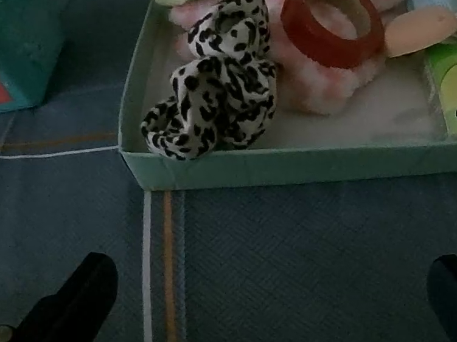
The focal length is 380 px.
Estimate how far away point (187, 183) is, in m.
0.159
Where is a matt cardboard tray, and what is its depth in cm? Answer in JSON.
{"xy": [389, 130], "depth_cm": 18.0}
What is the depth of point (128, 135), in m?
0.154
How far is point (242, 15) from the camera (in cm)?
14.3
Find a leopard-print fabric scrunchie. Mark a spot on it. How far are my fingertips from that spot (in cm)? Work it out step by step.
Where the fingertips would meet: pixel (271, 249), depth: about 12.9 cm
Leopard-print fabric scrunchie: pixel (223, 100), depth: about 13.5 cm
Forward = object depth - fingertip depth = 13.5 - 12.9 = 0.6 cm
Right of the fingertips: about -1.7 cm
Down from the fingertips: about -5.3 cm
Total distance = sqrt(forward^2 + right^2 + down^2) = sqrt(0.6^2 + (-1.7)^2 + (-5.3)^2) = 5.6 cm
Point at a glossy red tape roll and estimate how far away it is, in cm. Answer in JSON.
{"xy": [317, 42], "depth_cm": 17.0}
